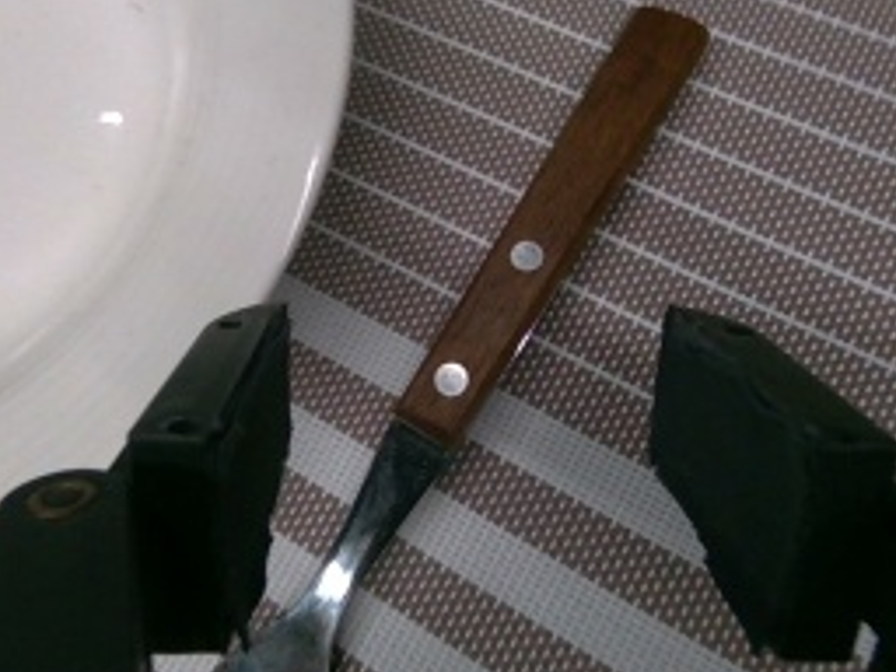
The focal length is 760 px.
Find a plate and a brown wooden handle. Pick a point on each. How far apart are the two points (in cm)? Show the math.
Plate: at (5, 78), depth ~ 17.8 cm
Brown wooden handle: at (642, 71), depth ~ 15.1 cm
Offset in the image plane ~ 14.1 cm
Depth offset = 17.8 - 15.1 = 2.7 cm
Distance = sqrt(offset in the image plane**2 + depth offset**2) = sqrt(14.1**2 + 2.7**2) = 14.4 cm
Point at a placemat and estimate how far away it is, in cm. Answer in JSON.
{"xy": [880, 204], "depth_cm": 14.7}
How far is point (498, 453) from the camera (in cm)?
14.7
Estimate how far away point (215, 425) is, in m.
0.070
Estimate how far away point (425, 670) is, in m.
0.138
